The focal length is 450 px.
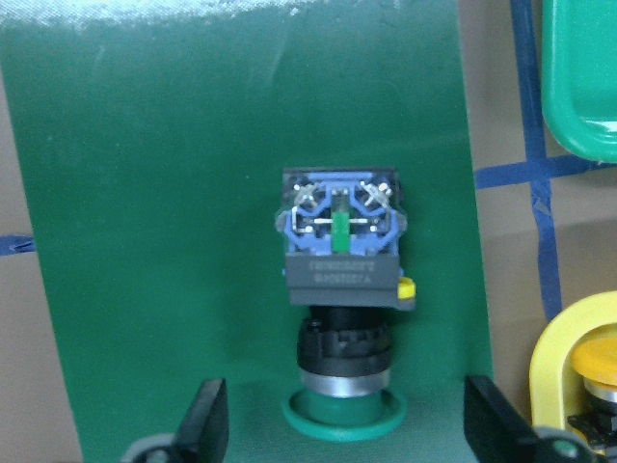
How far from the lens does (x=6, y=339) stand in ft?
0.743

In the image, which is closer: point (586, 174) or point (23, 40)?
point (23, 40)

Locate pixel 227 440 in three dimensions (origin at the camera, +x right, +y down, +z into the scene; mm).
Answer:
(-27, 67, 145)

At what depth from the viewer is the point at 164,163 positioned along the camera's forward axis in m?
0.149

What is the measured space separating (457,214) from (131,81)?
0.115 meters

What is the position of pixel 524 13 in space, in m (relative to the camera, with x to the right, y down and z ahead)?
(0.099, -0.101, 0.206)

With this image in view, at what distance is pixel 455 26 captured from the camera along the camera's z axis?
0.467ft

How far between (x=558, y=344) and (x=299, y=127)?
14.6cm

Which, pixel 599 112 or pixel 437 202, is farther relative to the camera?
pixel 599 112

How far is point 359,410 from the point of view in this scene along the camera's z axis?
14.4cm

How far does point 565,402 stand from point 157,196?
0.695 ft

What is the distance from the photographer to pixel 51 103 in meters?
0.146

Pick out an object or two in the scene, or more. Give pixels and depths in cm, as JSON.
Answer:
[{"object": "belt", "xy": [144, 193], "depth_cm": 14.9}, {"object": "green button", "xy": [340, 261], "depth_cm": 13.2}]

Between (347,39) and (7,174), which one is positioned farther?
(7,174)

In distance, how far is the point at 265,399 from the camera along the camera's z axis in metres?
0.156

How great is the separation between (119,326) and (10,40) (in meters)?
0.101

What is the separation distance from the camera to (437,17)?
142mm

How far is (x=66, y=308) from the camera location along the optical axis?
153mm
